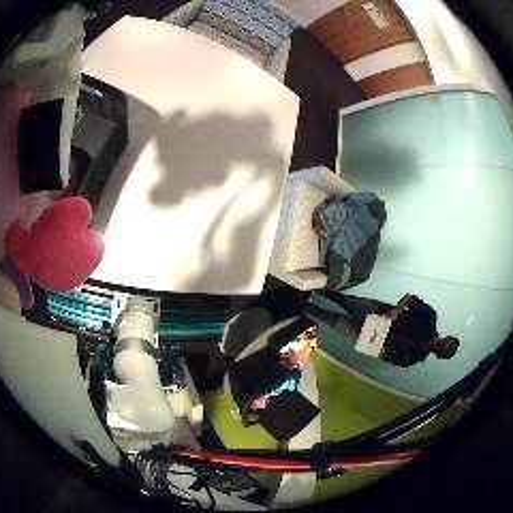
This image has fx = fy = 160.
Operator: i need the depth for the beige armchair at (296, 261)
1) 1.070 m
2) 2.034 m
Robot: 1
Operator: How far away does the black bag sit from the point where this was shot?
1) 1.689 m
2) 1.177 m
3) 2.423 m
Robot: 2
